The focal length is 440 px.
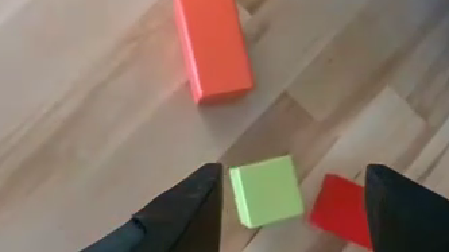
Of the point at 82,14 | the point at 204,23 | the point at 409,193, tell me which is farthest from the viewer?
the point at 82,14

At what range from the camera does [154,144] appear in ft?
0.790

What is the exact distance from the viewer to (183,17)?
0.221 meters

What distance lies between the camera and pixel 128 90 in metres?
0.242

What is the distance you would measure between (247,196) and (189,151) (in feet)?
0.153

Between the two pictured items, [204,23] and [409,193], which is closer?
[409,193]

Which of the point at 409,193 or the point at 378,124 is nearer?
the point at 409,193

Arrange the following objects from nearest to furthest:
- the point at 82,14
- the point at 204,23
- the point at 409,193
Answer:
the point at 409,193 → the point at 204,23 → the point at 82,14

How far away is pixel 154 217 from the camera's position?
0.077 meters

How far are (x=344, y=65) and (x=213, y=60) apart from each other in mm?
86

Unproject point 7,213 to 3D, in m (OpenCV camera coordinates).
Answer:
(-0.108, 0.044, 0.230)

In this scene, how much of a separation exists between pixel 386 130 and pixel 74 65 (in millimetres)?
181

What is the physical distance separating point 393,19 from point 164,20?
0.462ft

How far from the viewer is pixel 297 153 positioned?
0.248 m

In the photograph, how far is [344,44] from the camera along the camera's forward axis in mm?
259

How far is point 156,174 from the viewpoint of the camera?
0.239 meters

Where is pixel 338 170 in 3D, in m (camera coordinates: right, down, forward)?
(0.066, 0.026, 0.250)

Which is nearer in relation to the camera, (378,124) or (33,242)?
(33,242)

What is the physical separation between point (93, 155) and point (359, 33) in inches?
6.66

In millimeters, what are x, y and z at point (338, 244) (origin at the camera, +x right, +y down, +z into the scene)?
(65, 67, 245)

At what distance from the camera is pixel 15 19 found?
240 millimetres

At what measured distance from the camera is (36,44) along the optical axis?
23.9 centimetres

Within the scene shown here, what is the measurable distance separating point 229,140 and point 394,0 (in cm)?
13.8
